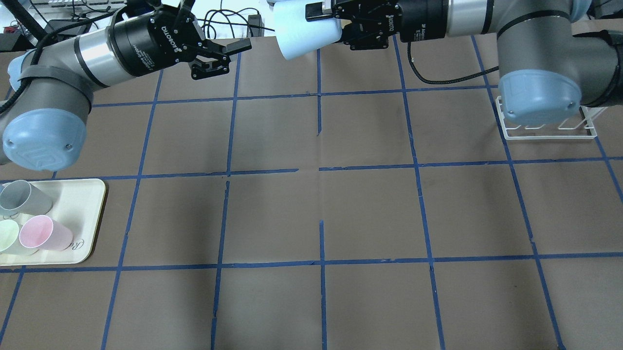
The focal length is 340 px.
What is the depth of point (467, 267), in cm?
76.5
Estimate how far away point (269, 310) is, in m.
0.747
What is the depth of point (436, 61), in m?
1.007
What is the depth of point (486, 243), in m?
0.782
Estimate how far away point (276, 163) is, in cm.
90.2
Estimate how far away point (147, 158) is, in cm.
92.9
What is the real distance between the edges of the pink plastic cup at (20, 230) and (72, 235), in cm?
10.2
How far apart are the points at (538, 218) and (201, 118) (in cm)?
90.9
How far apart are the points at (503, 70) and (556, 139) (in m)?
0.629
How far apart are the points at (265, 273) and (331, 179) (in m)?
0.282
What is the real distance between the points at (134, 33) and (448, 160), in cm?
73.7
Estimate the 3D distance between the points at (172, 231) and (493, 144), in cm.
84.5
